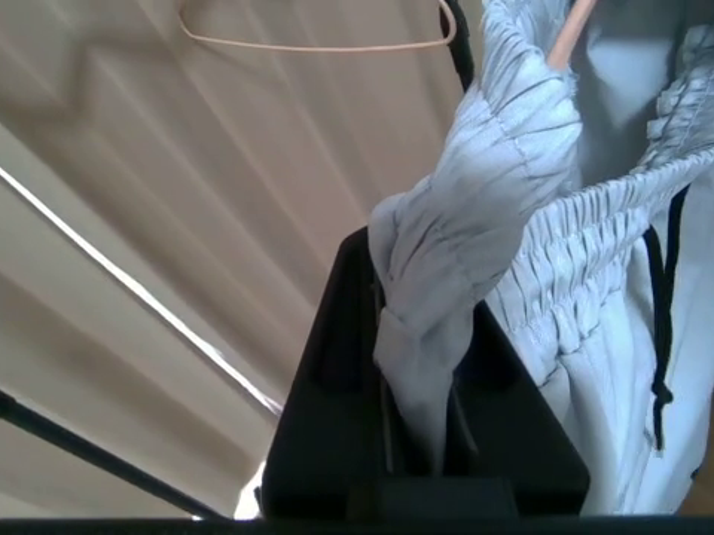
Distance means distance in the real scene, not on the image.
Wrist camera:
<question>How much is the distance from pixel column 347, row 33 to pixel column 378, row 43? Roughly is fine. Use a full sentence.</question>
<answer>Pixel column 347, row 33 and pixel column 378, row 43 sit about 0.06 meters from each other.</answer>
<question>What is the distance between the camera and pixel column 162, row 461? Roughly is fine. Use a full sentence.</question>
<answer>The estimated depth of pixel column 162, row 461 from the camera is 0.99 meters.</answer>
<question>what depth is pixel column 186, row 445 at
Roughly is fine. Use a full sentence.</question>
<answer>The distance between the lens and pixel column 186, row 445 is 0.99 meters.</answer>
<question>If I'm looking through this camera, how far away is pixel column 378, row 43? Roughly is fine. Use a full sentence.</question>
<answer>Looking through the camera, pixel column 378, row 43 is about 0.77 meters away.</answer>
